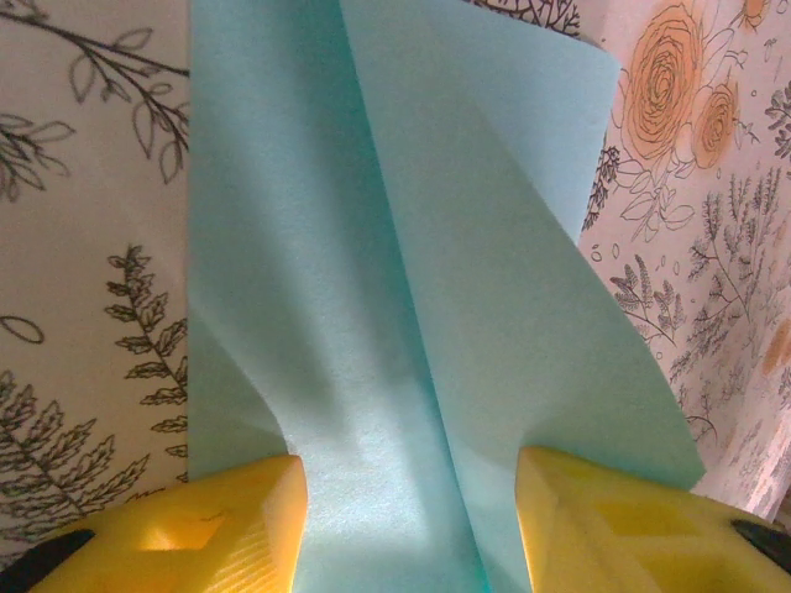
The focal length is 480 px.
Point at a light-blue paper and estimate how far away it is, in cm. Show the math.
Location: (476, 129)
Edge pixels: (189, 296), (608, 296)
Span in pixels = 608 − 189 = 419 px
Physical span ≈ 6.5 cm
Distance = focal length × physical span ÷ span in pixels = 480 × 6.5 ÷ 419 = 7.4 cm
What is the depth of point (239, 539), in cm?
6.3
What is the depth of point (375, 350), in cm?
9.4
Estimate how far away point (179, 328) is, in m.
0.071
